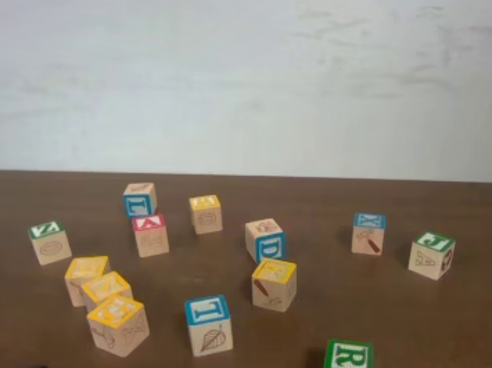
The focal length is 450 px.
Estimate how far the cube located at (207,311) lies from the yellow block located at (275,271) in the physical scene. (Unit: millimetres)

about 72 millimetres

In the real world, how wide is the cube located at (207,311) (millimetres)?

about 30 millimetres

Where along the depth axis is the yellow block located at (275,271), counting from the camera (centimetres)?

about 37.9 centimetres

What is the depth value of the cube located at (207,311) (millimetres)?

about 334 millimetres

